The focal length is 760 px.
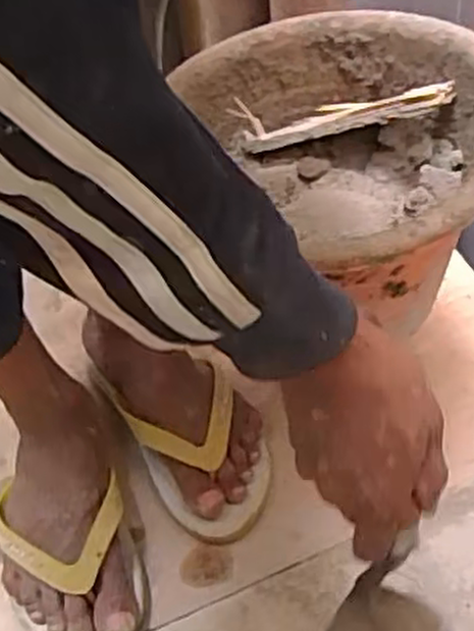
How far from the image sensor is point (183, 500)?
0.596 metres

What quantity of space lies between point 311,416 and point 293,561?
0.267 meters

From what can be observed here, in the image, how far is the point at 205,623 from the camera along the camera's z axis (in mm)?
543

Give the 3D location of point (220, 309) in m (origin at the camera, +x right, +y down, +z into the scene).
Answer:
(-0.006, -0.001, 0.294)

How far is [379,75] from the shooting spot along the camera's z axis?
591 millimetres

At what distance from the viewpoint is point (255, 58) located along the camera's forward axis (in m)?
0.594

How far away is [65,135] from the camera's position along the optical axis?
0.252 meters

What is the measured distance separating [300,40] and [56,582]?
1.438 ft

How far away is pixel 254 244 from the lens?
299 mm

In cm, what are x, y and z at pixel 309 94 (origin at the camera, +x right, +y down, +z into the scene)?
(5.7, -16.7, 60.6)

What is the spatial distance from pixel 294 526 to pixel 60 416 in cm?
20.2

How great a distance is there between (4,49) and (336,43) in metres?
0.396

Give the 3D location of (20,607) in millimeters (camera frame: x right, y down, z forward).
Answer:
(-163, 222, 562)

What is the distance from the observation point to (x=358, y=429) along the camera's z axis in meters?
0.348

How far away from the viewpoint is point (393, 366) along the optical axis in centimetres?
35.0

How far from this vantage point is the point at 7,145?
24.8 cm
